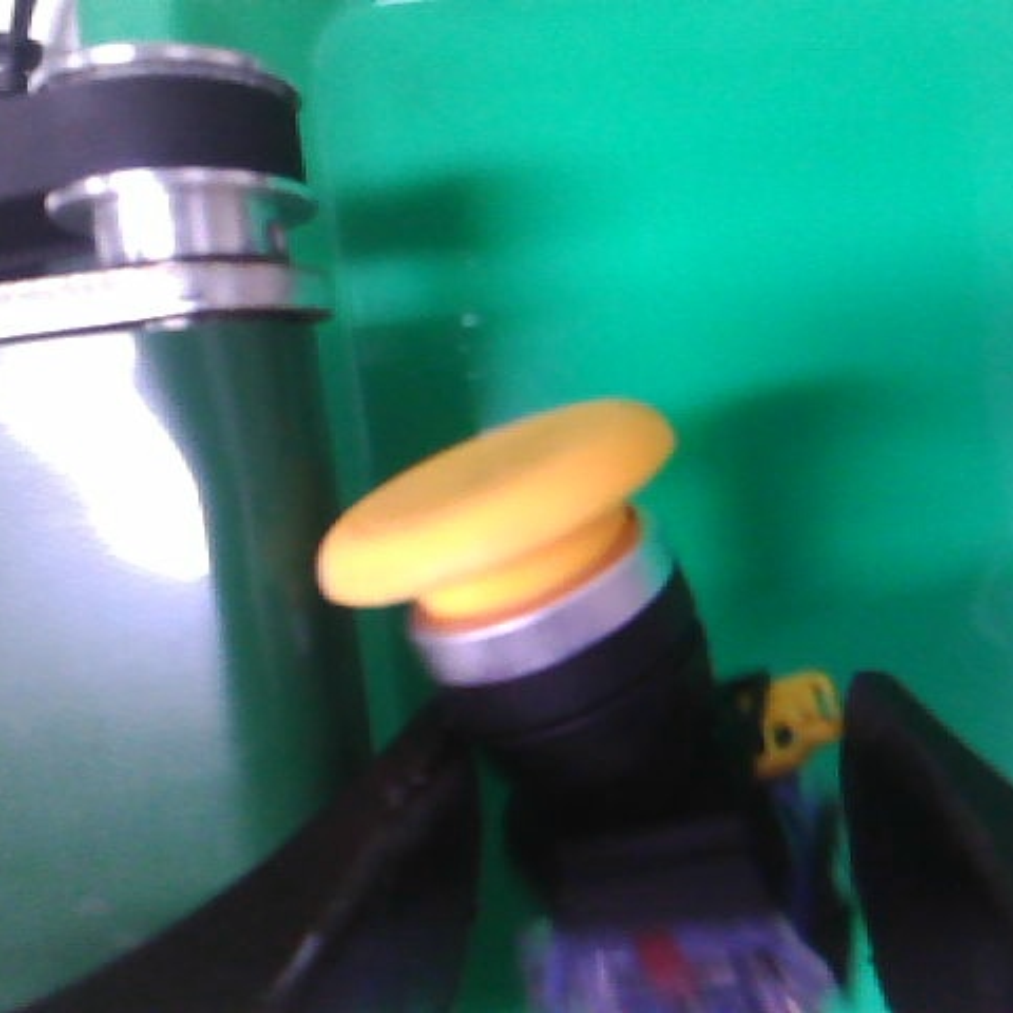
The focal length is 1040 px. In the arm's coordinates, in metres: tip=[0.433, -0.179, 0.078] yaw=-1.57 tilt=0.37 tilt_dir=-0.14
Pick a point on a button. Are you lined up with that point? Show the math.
Button: at (530, 572)
Where the gripper would land: (676, 767)
Offset right in the picture: about -0.014 m
Offset up in the picture: about 0.024 m
Picture right, in the arm's axes = (cos(yaw), sin(yaw)) = (cos(-1.57), sin(-1.57)) = (0.001, -1.000)
Picture up, in the arm's axes = (-sin(yaw), cos(yaw)) = (1.000, 0.001)
Move = offset right * picture right + offset up * picture up = -0.014 * (0.001, -1.000) + 0.024 * (1.000, 0.001) = (0.024, 0.014) m
Target = tip + move = (0.433, -0.179) + (0.024, 0.014) = (0.457, -0.165) m
Distance to move = sqrt(0.024^2 + 0.014^2) = 0.028 m
Lined up (within 0.02 m)? 0.028 >= 0.02, so no
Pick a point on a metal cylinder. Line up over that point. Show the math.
Metal cylinder: at (131, 572)
Where the gripper would land: (676, 767)
Offset right in the picture: about -0.057 m
Offset up in the picture: about 0.023 m
Picture right, in the arm's axes = (cos(yaw), sin(yaw)) = (cos(-1.57), sin(-1.57)) = (0.001, -1.000)
Picture up, in the arm's axes = (-sin(yaw), cos(yaw)) = (1.000, 0.001)
Move = offset right * picture right + offset up * picture up = -0.057 * (0.001, -1.000) + 0.023 * (1.000, 0.001) = (0.023, 0.057) m
Target = tip + move = (0.433, -0.179) + (0.023, 0.057) = (0.456, -0.122) m
Distance to move = sqrt(0.023^2 + 0.057^2) = 0.061 m
Already lined up (within 0.02 m)? 0.061 >= 0.02, so no
